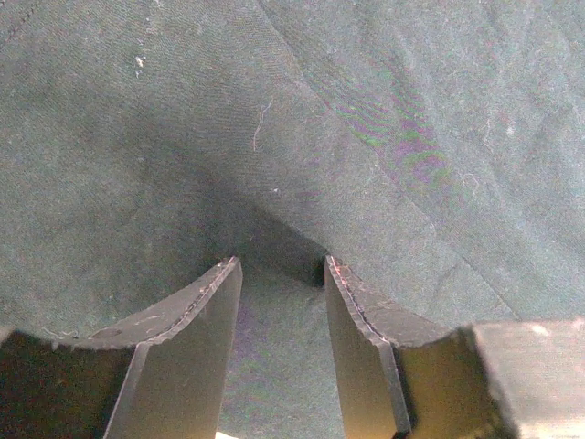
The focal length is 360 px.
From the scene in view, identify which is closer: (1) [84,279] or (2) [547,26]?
(1) [84,279]

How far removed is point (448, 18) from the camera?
154 mm

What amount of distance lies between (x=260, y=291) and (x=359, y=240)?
2.01 inches

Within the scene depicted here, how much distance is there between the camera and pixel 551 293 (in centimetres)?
21.1

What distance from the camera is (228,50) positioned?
5.24 inches

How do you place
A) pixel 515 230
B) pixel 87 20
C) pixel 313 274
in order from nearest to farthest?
pixel 87 20
pixel 313 274
pixel 515 230

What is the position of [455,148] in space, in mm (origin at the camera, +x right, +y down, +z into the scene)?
(77, -36, 170)

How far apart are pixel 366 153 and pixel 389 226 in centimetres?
3.7

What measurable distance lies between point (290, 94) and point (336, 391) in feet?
0.48

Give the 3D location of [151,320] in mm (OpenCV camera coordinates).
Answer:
(-33, 22, 83)

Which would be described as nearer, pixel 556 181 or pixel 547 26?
pixel 547 26

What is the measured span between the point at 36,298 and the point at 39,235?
0.082 feet

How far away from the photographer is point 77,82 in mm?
122

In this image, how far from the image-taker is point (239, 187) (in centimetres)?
14.6

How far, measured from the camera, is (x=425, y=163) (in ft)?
0.55

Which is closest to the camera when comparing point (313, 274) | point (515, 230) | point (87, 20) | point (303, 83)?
point (87, 20)

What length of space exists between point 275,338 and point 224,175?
0.260 ft

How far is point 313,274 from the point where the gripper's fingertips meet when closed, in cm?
2.2

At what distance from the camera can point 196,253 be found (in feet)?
0.48

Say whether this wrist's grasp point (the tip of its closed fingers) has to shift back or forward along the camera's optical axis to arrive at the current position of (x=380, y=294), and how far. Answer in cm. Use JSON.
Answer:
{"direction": "back", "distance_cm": 4.9}

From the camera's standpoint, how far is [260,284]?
159 millimetres

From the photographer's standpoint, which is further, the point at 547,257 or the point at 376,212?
the point at 547,257

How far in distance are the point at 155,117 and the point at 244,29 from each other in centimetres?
4.7

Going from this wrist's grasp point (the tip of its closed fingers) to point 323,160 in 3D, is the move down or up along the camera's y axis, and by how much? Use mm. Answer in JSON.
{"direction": "up", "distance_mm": 44}

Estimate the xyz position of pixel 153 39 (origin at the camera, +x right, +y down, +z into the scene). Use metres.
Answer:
(-0.050, -0.065, 0.126)

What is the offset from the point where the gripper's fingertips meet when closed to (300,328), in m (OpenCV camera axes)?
(0.008, 0.033, 0.020)

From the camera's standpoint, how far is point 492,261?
0.631 feet
